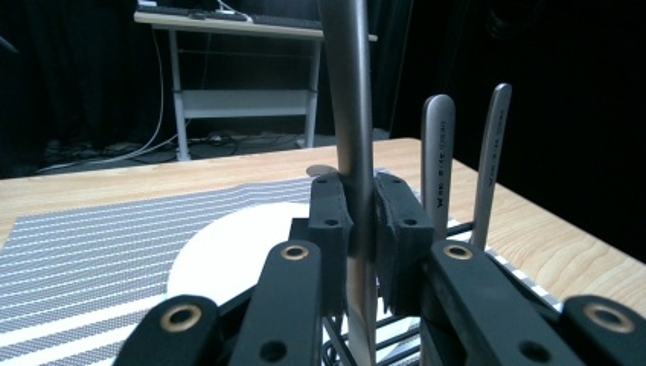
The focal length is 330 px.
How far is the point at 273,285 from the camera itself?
0.198ft

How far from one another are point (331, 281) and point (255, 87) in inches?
78.20

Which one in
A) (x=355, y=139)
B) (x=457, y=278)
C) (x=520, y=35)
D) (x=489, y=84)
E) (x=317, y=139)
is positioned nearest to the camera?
(x=457, y=278)

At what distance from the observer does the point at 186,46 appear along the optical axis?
1700 mm

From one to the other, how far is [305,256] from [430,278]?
2.7 centimetres

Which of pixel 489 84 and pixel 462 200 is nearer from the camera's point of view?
pixel 462 200

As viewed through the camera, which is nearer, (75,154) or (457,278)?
(457,278)

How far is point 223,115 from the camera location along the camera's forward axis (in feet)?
5.730

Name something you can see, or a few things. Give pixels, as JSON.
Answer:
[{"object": "handle", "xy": [351, 92]}]

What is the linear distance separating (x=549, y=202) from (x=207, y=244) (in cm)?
122.0

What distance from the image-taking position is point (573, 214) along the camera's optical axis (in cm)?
107.1

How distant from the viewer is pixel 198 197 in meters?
0.395

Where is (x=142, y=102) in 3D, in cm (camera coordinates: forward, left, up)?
(175.3, 96.6, 43.0)

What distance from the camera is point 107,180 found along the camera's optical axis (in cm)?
40.4

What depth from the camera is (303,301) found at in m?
0.057

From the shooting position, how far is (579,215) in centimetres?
105.5

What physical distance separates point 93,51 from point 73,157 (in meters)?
0.535

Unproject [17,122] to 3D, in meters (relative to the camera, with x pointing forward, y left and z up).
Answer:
(1.277, 1.190, 0.237)
